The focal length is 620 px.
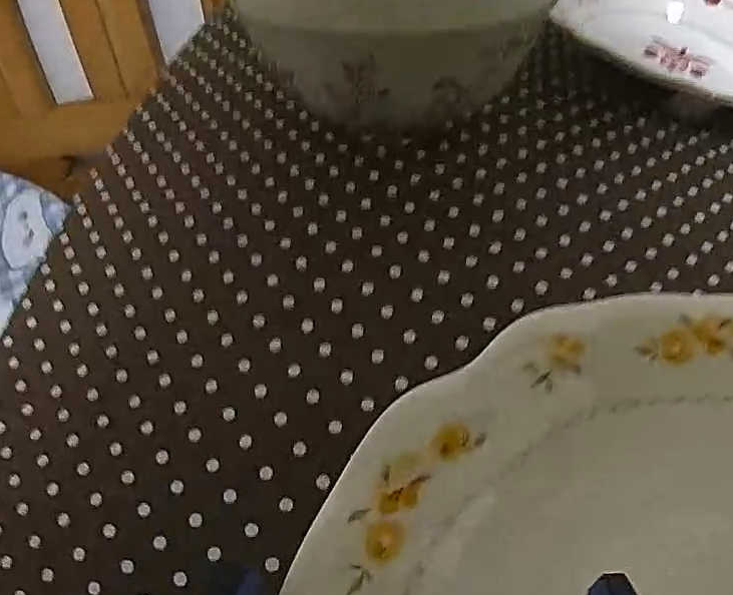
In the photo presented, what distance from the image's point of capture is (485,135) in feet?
0.841

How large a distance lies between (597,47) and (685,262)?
0.366ft

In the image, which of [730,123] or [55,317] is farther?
[730,123]

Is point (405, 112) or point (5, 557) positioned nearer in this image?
point (5, 557)

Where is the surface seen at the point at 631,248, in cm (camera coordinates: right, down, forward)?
(9.5, -2.0, 20.9)

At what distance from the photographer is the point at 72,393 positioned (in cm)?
18.4

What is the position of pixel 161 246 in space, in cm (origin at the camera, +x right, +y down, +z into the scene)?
(-7.6, -2.1, 22.2)

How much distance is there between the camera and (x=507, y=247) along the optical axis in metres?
0.212

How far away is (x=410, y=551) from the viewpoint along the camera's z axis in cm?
12.4

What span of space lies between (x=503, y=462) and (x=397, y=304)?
74 millimetres

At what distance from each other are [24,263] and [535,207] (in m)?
0.575

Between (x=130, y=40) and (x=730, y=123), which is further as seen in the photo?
(x=130, y=40)

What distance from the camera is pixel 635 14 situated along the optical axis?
1.088ft

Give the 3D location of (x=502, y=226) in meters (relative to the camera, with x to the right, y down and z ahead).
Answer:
(0.049, -0.026, 0.219)

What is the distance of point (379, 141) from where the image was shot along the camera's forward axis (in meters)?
0.256

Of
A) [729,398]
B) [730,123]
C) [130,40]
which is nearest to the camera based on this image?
[729,398]

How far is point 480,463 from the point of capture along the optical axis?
0.444 ft

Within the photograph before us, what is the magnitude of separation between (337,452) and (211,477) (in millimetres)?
36

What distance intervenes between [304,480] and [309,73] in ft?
0.437

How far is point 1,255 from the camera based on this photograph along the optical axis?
605 mm

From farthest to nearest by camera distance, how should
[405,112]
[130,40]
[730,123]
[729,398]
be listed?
[130,40]
[730,123]
[405,112]
[729,398]

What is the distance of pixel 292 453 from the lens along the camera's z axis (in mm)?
166

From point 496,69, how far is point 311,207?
0.084 meters
